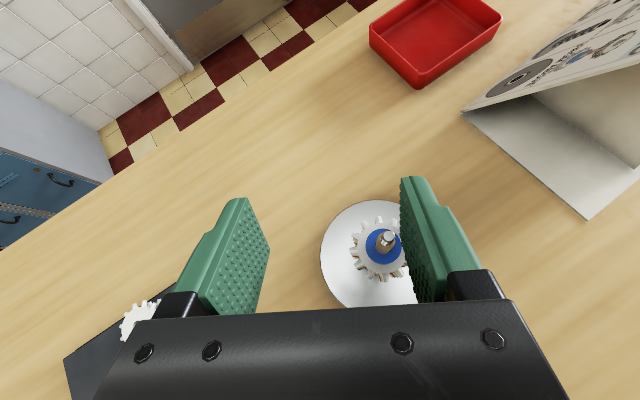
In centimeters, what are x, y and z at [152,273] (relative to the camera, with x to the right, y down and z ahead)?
(-23.5, 10.3, 37.4)

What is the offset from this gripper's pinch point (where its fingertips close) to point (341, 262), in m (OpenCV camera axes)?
(0.022, 0.065, 0.186)

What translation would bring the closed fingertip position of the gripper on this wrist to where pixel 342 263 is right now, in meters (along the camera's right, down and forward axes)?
(0.023, 0.066, 0.185)

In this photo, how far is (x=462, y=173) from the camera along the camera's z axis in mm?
342

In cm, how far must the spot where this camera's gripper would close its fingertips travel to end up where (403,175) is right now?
25.1

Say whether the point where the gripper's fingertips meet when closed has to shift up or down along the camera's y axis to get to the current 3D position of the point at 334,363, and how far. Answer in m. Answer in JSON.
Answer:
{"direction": "down", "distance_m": 0.025}

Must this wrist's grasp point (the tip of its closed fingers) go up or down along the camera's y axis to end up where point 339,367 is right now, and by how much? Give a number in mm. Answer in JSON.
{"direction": "down", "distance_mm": 26}

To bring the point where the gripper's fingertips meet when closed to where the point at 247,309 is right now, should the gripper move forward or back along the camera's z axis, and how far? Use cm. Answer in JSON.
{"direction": "back", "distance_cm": 2.1}

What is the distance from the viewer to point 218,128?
1.393 ft

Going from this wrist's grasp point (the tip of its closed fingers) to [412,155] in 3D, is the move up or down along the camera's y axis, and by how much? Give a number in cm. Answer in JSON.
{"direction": "up", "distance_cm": 6.9}

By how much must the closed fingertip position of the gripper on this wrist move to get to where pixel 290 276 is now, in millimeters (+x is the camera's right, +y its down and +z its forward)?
(-42, 89, 211)

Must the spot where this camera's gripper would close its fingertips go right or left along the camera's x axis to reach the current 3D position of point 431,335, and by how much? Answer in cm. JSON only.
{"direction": "right", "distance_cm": 2.0}

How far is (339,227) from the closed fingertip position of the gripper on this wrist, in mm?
200

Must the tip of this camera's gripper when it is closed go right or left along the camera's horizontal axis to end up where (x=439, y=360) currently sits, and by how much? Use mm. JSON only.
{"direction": "right", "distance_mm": 20}

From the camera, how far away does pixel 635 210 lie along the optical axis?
0.299 metres

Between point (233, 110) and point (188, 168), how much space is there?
0.116m

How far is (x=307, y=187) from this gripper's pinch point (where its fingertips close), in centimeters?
24.3

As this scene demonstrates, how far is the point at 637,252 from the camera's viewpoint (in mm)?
288

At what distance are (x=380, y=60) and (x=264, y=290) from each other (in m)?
0.375

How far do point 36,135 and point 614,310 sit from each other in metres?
1.822
